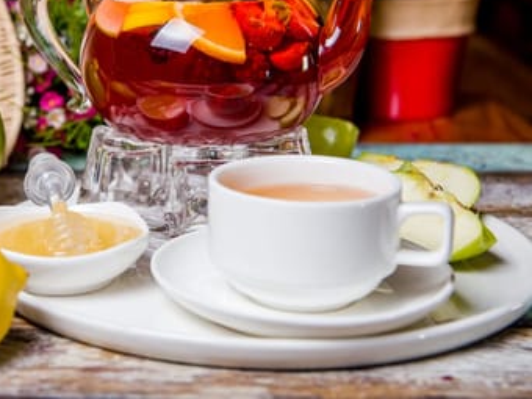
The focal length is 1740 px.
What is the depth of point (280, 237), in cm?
83.6
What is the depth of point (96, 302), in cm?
91.1
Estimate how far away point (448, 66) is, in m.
1.471
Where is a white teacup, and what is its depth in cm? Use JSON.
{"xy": [312, 230], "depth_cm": 83.0}
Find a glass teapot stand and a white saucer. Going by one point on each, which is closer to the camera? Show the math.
Glass teapot stand: pixel (166, 174), depth ≈ 102.0 cm
White saucer: pixel (260, 319), depth ≈ 84.5 cm
Depths: 84.5 < 102.0
Closer to the camera: white saucer
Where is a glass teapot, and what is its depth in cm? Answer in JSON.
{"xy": [201, 41], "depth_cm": 97.5}
